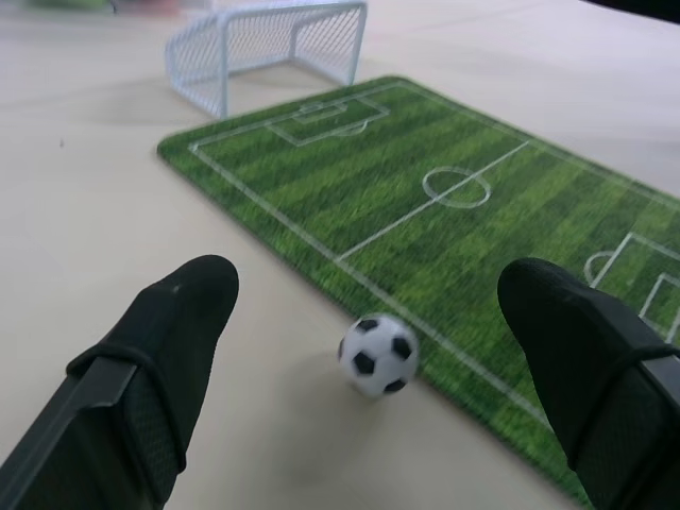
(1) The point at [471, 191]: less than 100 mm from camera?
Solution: No.
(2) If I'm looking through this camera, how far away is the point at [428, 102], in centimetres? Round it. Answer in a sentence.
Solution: The camera sees the point at [428, 102] at a depth of 29 cm.
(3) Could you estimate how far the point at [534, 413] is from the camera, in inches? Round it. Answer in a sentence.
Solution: The depth of the point at [534, 413] is 5 in.
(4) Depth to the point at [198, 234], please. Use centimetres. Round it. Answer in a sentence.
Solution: The point at [198, 234] sits 17 cm from the camera.
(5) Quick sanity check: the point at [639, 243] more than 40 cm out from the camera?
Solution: No.
